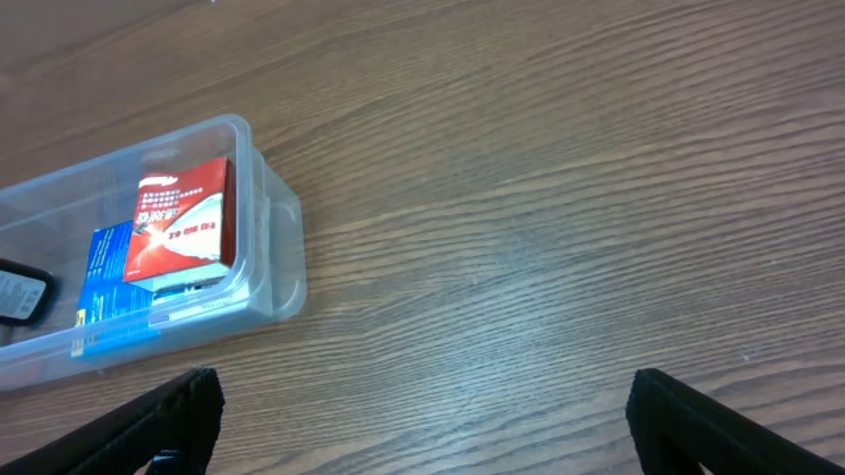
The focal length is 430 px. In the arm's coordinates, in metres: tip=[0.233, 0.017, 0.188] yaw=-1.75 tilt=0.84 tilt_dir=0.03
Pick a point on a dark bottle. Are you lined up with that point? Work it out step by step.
Dark bottle: at (28, 284)
Where the gripper would land if it went straight down: (488, 405)
Offset right in the picture ≈ -0.398 m
Offset up in the picture ≈ 0.095 m
Picture right, in the arm's axes = (cos(yaw), sin(yaw)) = (cos(-1.75), sin(-1.75)) = (-0.178, -0.984)
Picture up, in the arm's axes = (-sin(yaw), cos(yaw)) = (0.984, -0.178)
Move = offset right × picture right + offset up × picture up = -0.398 × (-0.178, -0.984) + 0.095 × (0.984, -0.178) = (0.164, 0.375) m
Goal = tip + move = (0.233, 0.017) + (0.164, 0.375) = (0.397, 0.392) m
Length of the move = √(0.164² + 0.375²) = 0.409 m
Lined up (within 0.02 m)? 0.409 ≥ 0.02, so no
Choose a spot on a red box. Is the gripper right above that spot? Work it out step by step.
Red box: at (180, 256)
Where the gripper would land if it went straight down: (488, 405)
Offset right in the picture ≈ -0.195 m
Offset up in the picture ≈ 0.090 m
Picture right, in the arm's axes = (cos(yaw), sin(yaw)) = (cos(-1.75), sin(-1.75)) = (-0.178, -0.984)
Picture up, in the arm's axes = (-sin(yaw), cos(yaw)) = (0.984, -0.178)
Move = offset right × picture right + offset up × picture up = -0.195 × (-0.178, -0.984) + 0.090 × (0.984, -0.178) = (0.123, 0.176) m
Goal = tip + move = (0.233, 0.017) + (0.123, 0.176) = (0.356, 0.193) m
Length of the move = √(0.123² + 0.176²) = 0.215 m
Lined up (within 0.02 m)? 0.215 ≥ 0.02, so no
